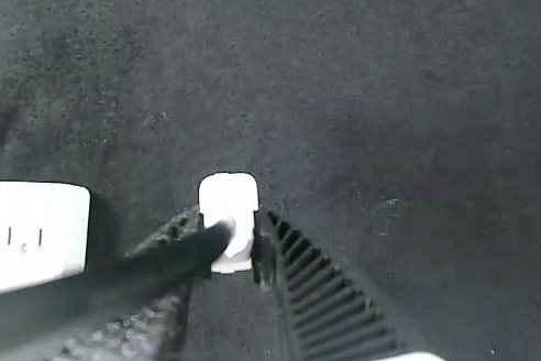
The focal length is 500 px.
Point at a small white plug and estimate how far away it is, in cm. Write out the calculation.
Location: (227, 212)
Edge pixels: (226, 171), (234, 271)
Apparent span = √((234 - 226)² + (271 - 171)²) = 100 px
Real span ≈ 2.5 cm
Distance = focal length · real span / apparent span = 500 · 2.5 / 100 = 12.5 cm
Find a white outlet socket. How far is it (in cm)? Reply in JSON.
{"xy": [36, 236], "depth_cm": 17.7}
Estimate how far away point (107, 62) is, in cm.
20.6
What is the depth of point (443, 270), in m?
0.176
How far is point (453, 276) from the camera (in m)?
0.175
